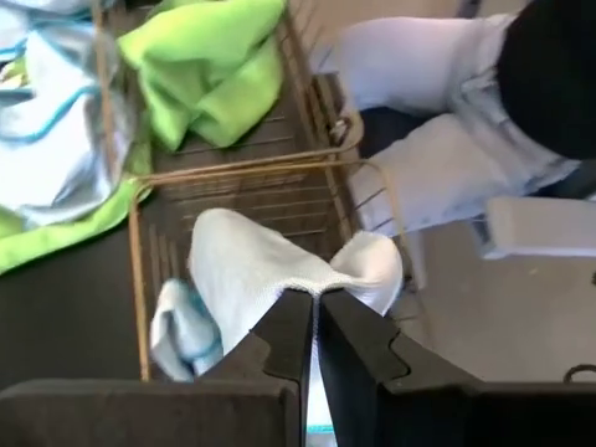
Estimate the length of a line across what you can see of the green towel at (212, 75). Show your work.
Real size ≈ 17.0 cm
Edges: (139, 75), (282, 75)
Apparent size = 282 - 139 = 143 px
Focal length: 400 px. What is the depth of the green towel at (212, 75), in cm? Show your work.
Depth = focal length × real size / apparent size = 400 × 17.0 / 143 = 47.6 cm
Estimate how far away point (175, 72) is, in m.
0.435
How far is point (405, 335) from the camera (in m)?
0.073
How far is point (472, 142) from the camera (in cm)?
72.4
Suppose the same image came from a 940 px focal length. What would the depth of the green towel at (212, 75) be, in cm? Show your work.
Depth = focal length × real size / apparent size = 940 × 17.0 / 143 = 111.7 cm
